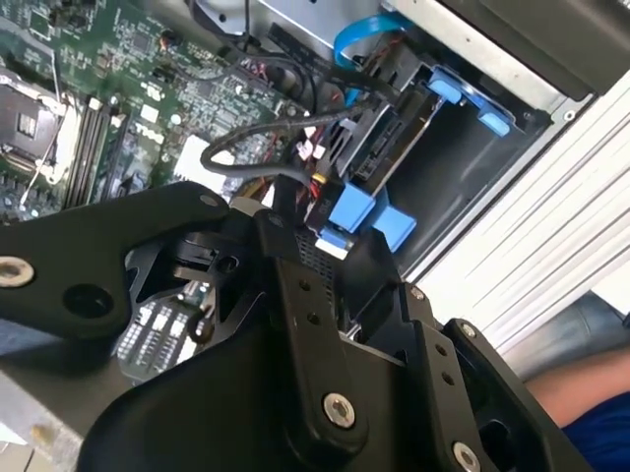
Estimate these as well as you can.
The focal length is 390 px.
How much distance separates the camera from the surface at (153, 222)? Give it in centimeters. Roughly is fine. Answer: Estimated at 9 centimeters.
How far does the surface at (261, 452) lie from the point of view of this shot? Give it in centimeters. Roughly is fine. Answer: Close to 6 centimeters.
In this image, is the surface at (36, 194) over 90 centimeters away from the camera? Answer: Nope.
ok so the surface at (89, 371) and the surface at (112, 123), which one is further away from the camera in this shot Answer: The more distant is the surface at (112, 123).
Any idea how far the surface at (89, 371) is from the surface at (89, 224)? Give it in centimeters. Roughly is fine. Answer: Best guess: 3 centimeters.
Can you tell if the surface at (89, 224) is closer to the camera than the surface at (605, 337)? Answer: Yep.
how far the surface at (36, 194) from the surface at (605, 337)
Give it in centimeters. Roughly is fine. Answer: It's about 88 centimeters.
